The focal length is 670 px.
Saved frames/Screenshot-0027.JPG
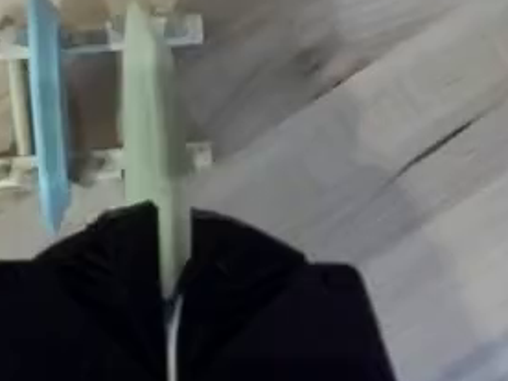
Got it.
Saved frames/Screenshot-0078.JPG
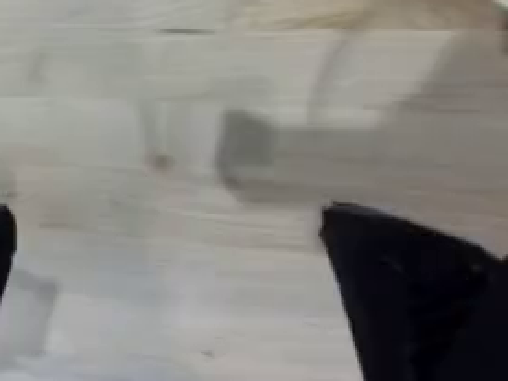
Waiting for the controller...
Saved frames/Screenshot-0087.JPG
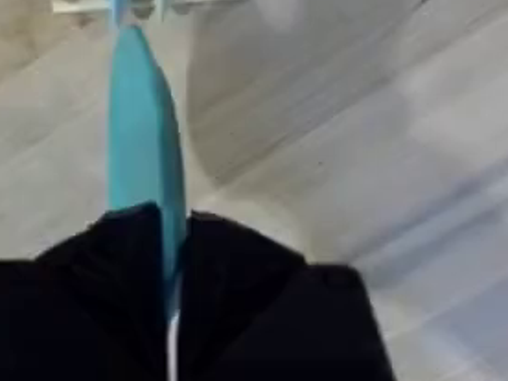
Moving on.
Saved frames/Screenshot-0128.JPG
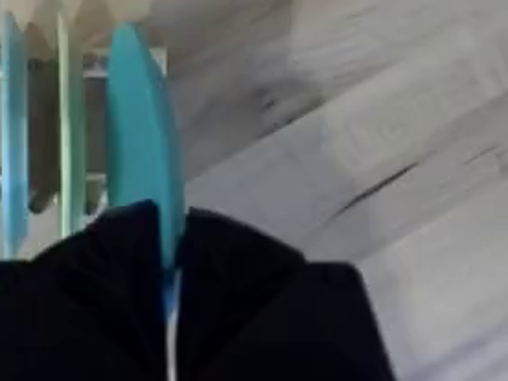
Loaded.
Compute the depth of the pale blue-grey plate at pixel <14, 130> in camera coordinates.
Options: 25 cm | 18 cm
25 cm
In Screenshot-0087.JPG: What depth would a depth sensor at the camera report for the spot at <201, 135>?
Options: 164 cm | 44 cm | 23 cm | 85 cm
44 cm
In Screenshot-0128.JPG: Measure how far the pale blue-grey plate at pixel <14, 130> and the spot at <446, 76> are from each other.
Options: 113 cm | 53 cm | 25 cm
25 cm
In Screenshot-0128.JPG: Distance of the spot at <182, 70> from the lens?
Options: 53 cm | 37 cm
37 cm
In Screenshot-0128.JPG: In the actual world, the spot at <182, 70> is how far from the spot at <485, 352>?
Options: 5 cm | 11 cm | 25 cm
25 cm
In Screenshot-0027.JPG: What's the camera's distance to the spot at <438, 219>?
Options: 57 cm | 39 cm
39 cm
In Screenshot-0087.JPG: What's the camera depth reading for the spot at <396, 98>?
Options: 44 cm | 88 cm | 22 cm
44 cm
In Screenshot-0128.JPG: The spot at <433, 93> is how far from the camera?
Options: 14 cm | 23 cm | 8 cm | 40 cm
40 cm
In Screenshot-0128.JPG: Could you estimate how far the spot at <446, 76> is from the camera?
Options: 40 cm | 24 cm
40 cm
